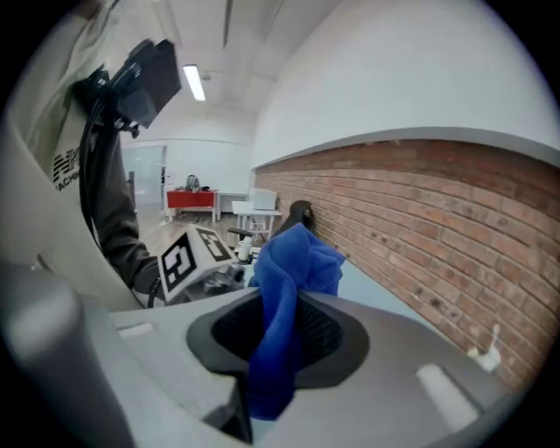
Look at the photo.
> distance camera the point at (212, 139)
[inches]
Somewhere near 122 in.
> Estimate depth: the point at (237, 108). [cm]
That's 298 cm.
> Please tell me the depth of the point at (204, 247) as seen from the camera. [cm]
Maybe 13 cm.
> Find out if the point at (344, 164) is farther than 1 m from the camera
No
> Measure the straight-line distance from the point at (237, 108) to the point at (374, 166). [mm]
Approximately 4185 mm.
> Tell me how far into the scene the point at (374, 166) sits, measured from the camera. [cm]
I'd estimate 58 cm.
